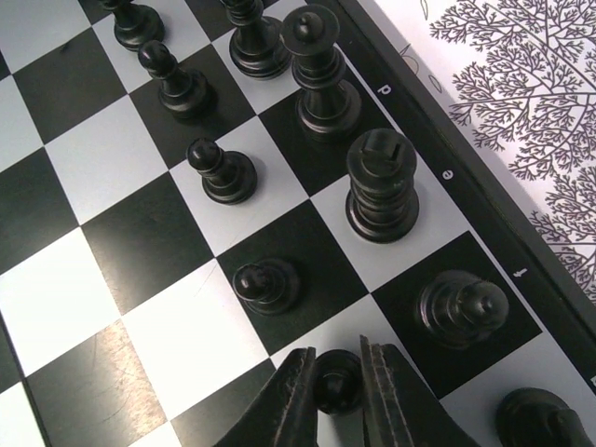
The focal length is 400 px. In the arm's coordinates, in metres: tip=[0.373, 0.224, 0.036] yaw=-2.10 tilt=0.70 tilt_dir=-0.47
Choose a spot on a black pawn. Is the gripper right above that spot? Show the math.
Black pawn: pixel (337, 378)
Where the gripper would land: (346, 369)
Offset right in the image ~ -0.003 m
Offset up in the image ~ -0.002 m
Image right, in the arm's axes = (cos(yaw), sin(yaw)) = (cos(-2.10), sin(-2.10)) = (-0.505, -0.863)
Image up, in the arm's axes = (-sin(yaw), cos(yaw)) = (0.863, -0.505)
Move = offset right * image right + offset up * image up = -0.003 * (-0.505, -0.863) + (-0.002) * (0.863, -0.505) = (0.000, 0.004) m
New position = tip + move = (0.373, 0.224) + (0.000, 0.004) = (0.373, 0.228) m
Distance to move = sqrt(0.000**2 + 0.004**2) = 0.004 m
Lined up (within 0.02 m)? 0.004 < 0.02, so yes
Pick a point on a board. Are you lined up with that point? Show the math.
Board: pixel (54, 279)
Where the gripper would land: (346, 369)
Offset right in the image ~ -0.087 m
Offset up in the image ~ 0.023 m
Image right, in the arm's axes = (cos(yaw), sin(yaw)) = (cos(-2.10), sin(-2.10)) = (-0.505, -0.863)
Image up, in the arm's axes = (-sin(yaw), cos(yaw)) = (0.863, -0.505)
Move = offset right * image right + offset up * image up = -0.087 * (-0.505, -0.863) + 0.023 * (0.863, -0.505) = (0.064, 0.063) m
New position = tip + move = (0.373, 0.224) + (0.064, 0.063) = (0.437, 0.287) m
Distance to move = sqrt(0.064**2 + 0.063**2) = 0.090 m
Lined up (within 0.02 m)? 0.090 >= 0.02, so no
